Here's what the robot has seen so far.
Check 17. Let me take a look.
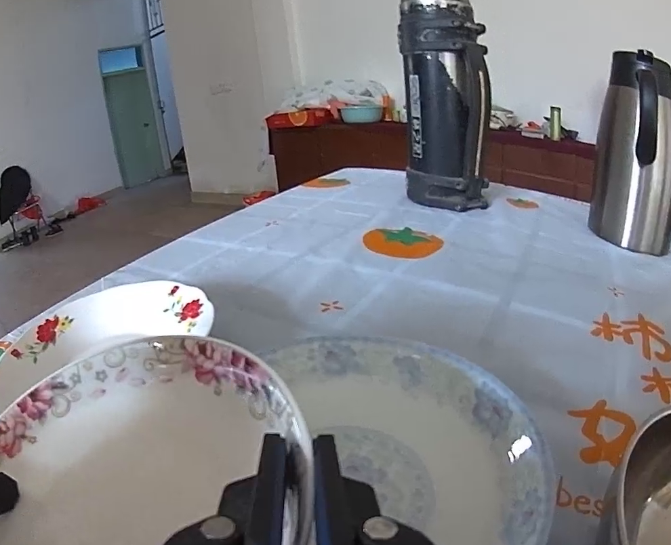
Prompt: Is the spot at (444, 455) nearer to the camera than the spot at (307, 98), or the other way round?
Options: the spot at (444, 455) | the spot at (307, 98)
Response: the spot at (444, 455)

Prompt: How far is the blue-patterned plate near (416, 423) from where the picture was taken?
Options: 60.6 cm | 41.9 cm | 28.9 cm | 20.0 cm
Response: 20.0 cm

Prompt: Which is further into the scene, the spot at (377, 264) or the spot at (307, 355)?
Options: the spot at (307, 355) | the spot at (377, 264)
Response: the spot at (377, 264)

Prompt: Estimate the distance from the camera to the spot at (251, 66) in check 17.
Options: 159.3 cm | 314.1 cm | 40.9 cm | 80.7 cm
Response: 314.1 cm

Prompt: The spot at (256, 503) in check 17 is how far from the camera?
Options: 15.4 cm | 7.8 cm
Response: 7.8 cm

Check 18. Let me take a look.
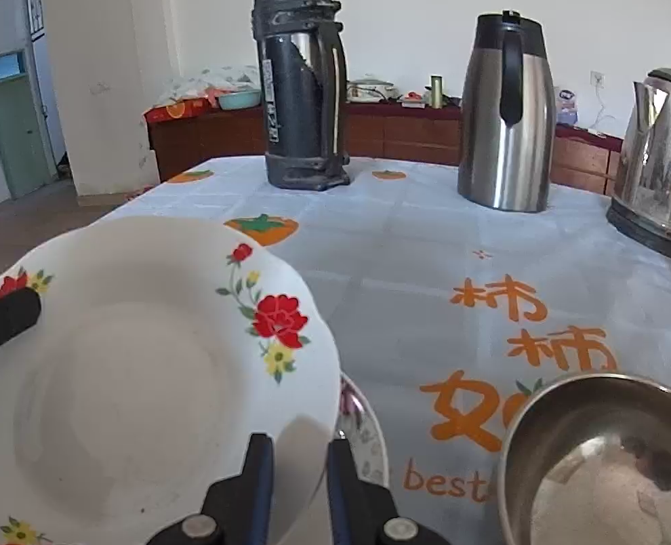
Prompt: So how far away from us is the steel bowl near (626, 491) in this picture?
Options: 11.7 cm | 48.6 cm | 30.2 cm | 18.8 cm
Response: 11.7 cm

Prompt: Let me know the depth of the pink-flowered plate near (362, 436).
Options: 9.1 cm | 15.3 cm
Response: 15.3 cm

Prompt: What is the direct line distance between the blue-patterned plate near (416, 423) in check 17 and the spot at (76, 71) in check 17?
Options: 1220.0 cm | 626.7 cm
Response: 626.7 cm

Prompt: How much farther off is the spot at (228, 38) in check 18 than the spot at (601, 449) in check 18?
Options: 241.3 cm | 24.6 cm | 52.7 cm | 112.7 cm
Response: 241.3 cm

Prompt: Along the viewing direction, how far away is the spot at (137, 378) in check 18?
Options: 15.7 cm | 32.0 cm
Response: 15.7 cm

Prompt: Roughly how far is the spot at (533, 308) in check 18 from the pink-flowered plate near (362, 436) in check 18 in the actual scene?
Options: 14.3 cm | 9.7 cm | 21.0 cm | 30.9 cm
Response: 21.0 cm

